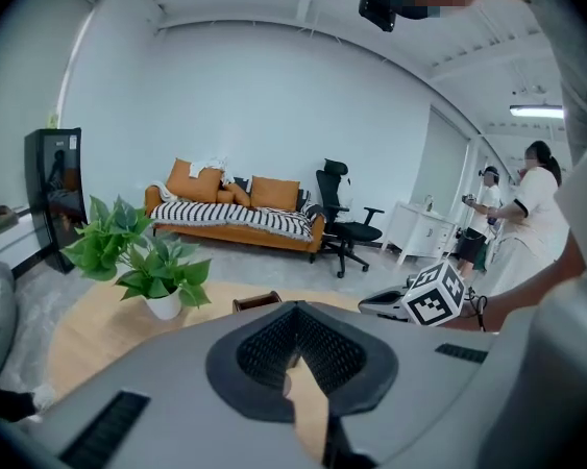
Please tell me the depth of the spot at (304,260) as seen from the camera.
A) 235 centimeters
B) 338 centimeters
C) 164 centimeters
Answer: C
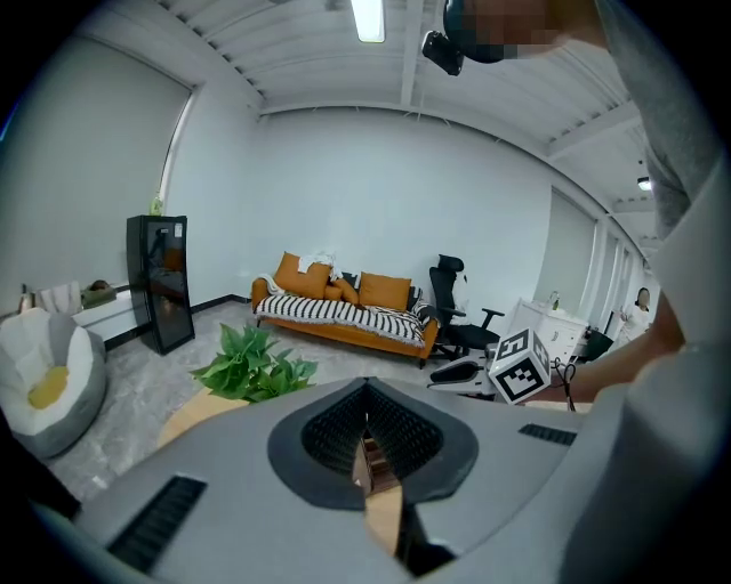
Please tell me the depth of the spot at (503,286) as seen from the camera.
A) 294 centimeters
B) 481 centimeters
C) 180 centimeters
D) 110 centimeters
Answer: C
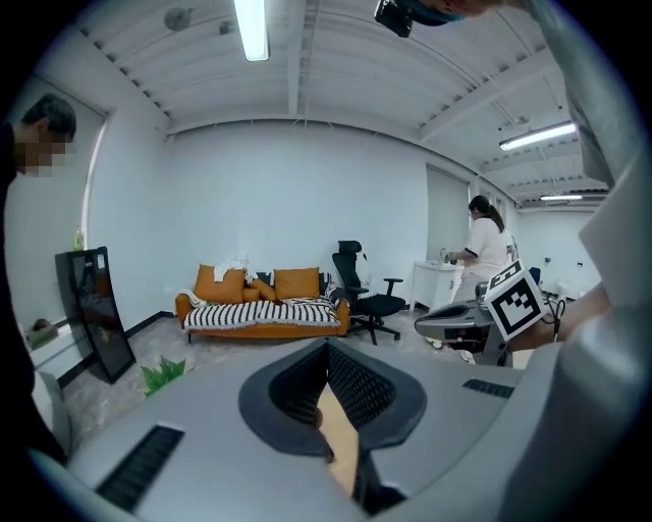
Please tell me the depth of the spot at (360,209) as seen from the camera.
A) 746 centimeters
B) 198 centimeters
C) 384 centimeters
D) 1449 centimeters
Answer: B
